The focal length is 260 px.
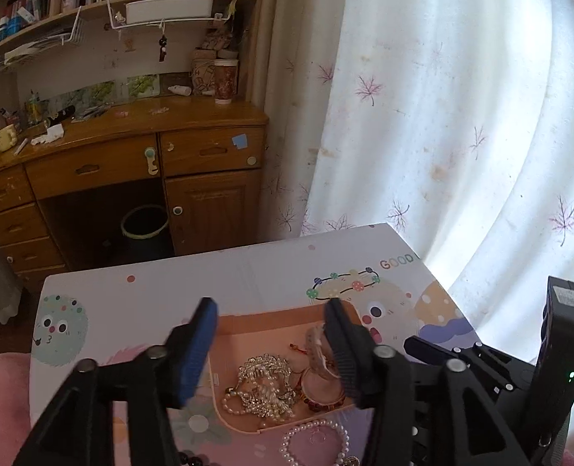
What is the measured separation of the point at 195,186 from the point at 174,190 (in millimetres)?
71

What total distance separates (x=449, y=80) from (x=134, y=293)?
0.562 m

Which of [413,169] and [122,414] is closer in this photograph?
[122,414]

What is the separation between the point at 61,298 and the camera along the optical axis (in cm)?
25.6

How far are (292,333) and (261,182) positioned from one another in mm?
678

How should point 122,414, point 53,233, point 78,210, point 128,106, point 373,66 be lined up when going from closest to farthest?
1. point 122,414
2. point 373,66
3. point 53,233
4. point 128,106
5. point 78,210

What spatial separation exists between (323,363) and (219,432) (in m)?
0.136

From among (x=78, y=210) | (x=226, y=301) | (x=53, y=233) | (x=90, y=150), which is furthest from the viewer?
(x=78, y=210)

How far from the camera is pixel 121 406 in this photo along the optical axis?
0.185 meters

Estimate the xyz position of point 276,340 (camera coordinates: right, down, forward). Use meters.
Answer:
(-0.012, 0.130, 0.289)

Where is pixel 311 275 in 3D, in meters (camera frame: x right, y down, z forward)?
(0.038, 0.064, 0.380)

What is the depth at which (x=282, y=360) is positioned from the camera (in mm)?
266

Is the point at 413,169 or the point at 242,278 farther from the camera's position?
the point at 413,169

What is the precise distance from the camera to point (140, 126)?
0.598 meters

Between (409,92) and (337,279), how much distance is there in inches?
14.79

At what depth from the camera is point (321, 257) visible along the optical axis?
410 mm

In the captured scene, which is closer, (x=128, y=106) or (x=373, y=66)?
(x=373, y=66)

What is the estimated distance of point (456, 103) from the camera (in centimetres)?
28.6

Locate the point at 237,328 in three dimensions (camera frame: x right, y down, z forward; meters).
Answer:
(-0.056, 0.111, 0.277)

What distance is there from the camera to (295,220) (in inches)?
28.73

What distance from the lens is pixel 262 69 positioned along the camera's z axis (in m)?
0.751

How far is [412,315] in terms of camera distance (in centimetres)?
34.4

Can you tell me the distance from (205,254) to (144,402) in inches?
13.17
